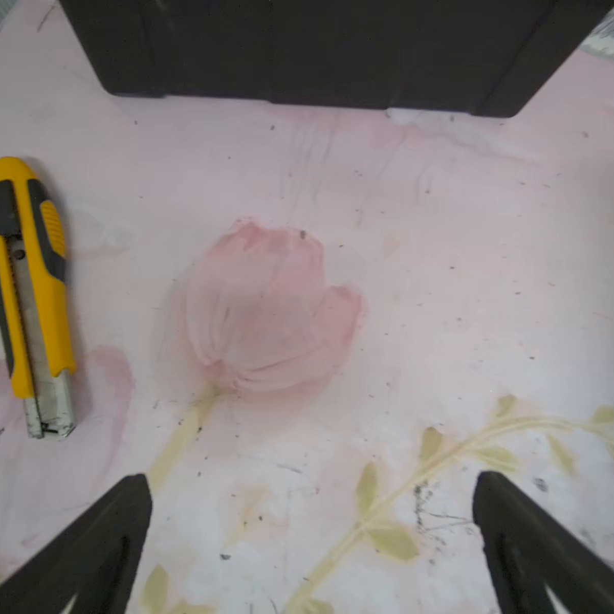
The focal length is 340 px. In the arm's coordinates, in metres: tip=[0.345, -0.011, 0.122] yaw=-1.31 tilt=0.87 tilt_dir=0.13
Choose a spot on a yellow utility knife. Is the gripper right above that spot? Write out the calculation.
Yellow utility knife: pixel (33, 298)
Where the gripper would land: (286, 472)
Offset right in the picture ≈ -0.140 m
Offset up in the picture ≈ 0.083 m
Picture right, in the arm's axes = (cos(yaw), sin(yaw)) = (cos(-1.31), sin(-1.31)) = (0.258, -0.966)
Picture up, in the arm's axes = (-sin(yaw), cos(yaw)) = (0.966, 0.258)
Move = offset right × picture right + offset up × picture up = -0.140 × (0.258, -0.966) + 0.083 × (0.966, 0.258) = (0.044, 0.157) m
New position = tip + move = (0.345, -0.011) + (0.044, 0.157) = (0.389, 0.146) m
Distance to move = √(0.044² + 0.157²) = 0.163 m
Lined up (within 0.02 m)? 0.163 ≥ 0.02, so no
